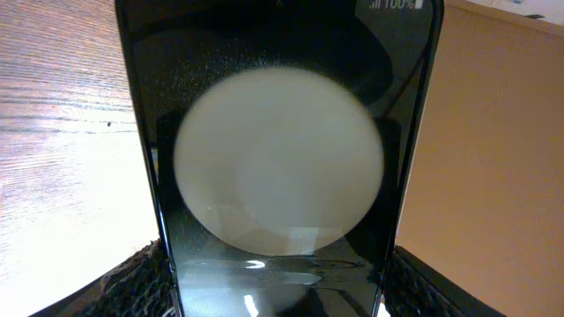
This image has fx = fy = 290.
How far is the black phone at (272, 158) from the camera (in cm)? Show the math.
Real size ~ 7.3 cm
Opposite edges: (145, 158), (411, 158)
Apparent size = 411 - 145 = 266 px
Depth = focal length * real size / apparent size = 290 * 7.3 / 266 = 8.0 cm
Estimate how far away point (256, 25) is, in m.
0.067
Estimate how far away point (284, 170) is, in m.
0.079
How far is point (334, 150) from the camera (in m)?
0.077
